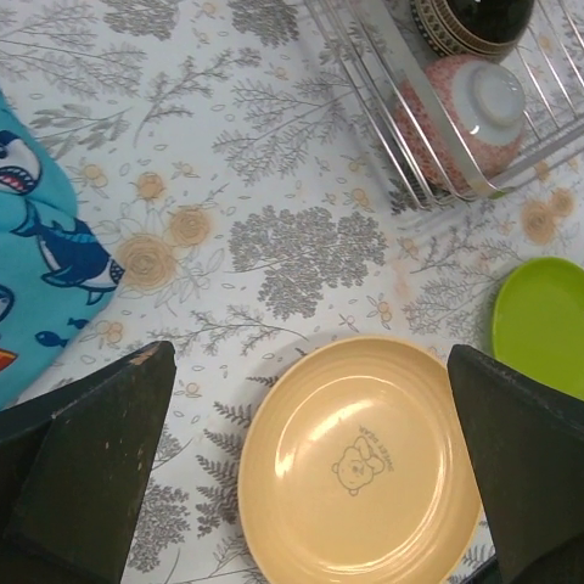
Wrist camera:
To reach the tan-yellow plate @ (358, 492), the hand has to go right.
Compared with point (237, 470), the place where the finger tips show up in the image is higher.
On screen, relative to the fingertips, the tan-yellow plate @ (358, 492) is lower.
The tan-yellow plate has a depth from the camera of 359 mm.
